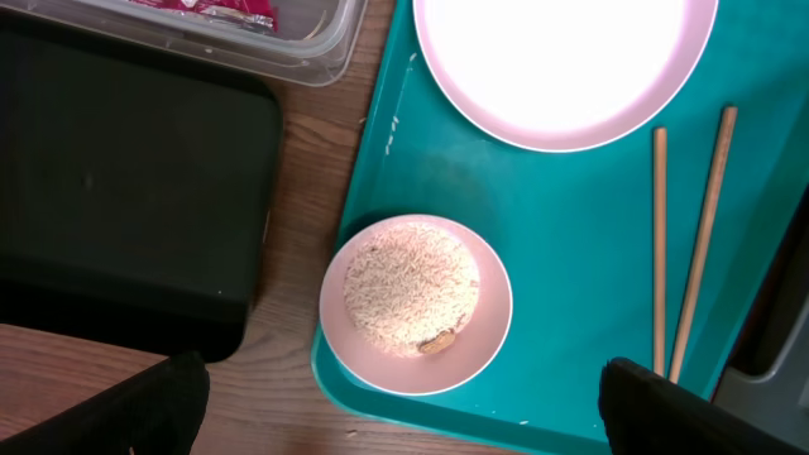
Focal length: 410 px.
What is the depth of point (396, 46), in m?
0.258
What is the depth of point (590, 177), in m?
0.289
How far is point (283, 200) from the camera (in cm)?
28.9
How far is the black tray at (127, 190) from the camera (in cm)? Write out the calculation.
Real size ≈ 19.2 cm
Opposite edges: (96, 340), (145, 52)
Size in the image = sqrt((145 - 96)^2 + (340 - 52)^2) = 292 px
Depth = focal length * real size / size in the image = 410 * 19.2 / 292 = 27.0 cm
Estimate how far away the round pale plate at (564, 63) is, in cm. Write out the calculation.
Real size ≈ 16.2 cm
Opposite edges: (434, 75), (687, 75)
Size in the image = 687 - 434 = 253 px
Depth = focal length * real size / size in the image = 410 * 16.2 / 253 = 26.3 cm
